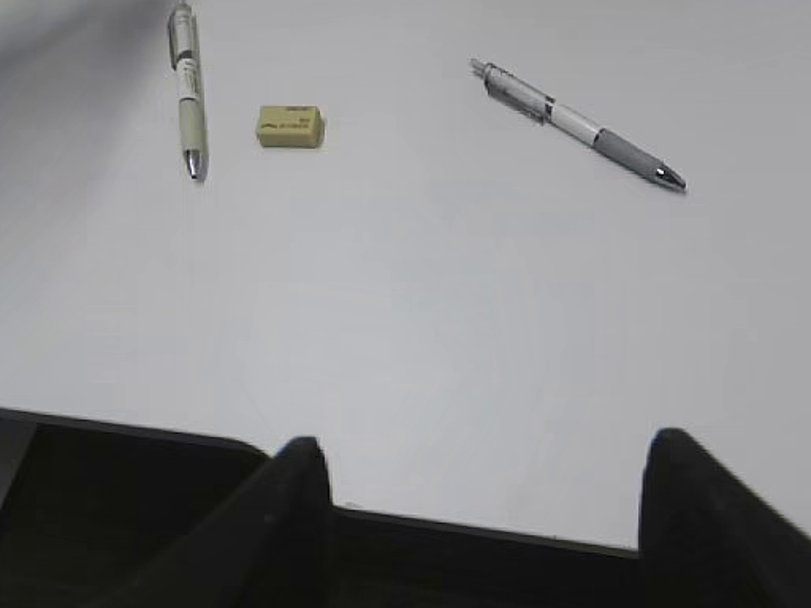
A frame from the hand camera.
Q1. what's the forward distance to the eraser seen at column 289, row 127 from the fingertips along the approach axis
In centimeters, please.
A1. 34 cm

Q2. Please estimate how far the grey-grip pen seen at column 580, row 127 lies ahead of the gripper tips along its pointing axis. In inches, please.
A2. 13 in

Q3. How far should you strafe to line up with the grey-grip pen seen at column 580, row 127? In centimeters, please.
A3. Right by 6 cm

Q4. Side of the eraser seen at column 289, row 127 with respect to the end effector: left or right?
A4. Left

